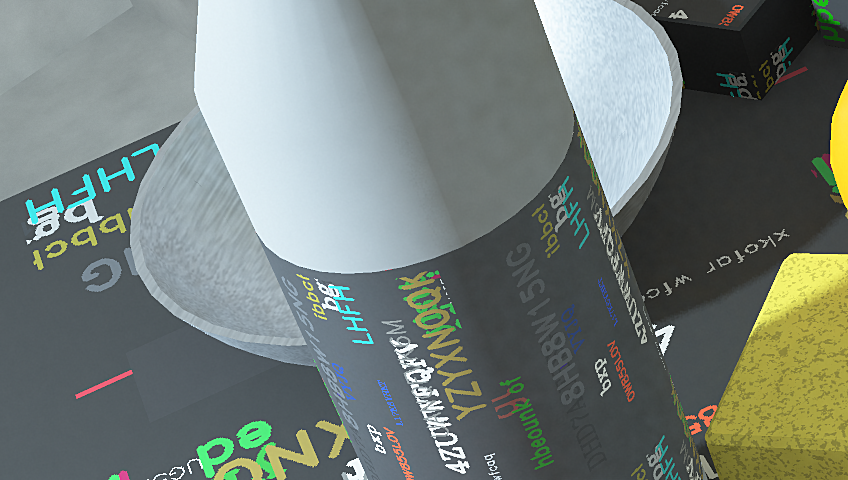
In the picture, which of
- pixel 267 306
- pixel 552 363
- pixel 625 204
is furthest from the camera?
pixel 267 306

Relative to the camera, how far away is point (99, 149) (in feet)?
7.079

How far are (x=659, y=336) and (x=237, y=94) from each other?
23.8 cm

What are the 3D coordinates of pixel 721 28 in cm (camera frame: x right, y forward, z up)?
(8.8, 89.1, 6.3)

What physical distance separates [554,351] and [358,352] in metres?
0.043

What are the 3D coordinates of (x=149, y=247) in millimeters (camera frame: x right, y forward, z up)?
(-80, 875, -2)

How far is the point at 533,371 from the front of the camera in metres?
0.662

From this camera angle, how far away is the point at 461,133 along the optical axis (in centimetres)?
62.5

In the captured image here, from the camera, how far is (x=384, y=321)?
2.134ft

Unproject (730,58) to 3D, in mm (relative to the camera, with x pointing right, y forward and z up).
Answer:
(92, 898, 54)

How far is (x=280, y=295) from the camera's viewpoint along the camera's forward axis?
2.927 feet

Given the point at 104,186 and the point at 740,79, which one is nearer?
the point at 740,79

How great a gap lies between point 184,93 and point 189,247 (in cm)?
129.7

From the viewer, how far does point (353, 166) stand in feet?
2.046

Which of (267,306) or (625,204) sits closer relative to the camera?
(625,204)

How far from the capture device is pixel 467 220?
0.636m

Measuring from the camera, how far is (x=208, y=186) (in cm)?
91.1

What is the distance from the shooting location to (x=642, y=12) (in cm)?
88.2

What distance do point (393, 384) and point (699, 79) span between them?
0.278 meters

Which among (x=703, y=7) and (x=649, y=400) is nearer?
(x=649, y=400)

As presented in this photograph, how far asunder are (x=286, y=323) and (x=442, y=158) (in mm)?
260

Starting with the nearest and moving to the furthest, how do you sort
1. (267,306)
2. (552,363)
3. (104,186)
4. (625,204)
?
(552,363) → (625,204) → (267,306) → (104,186)

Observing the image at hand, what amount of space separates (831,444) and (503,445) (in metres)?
0.109
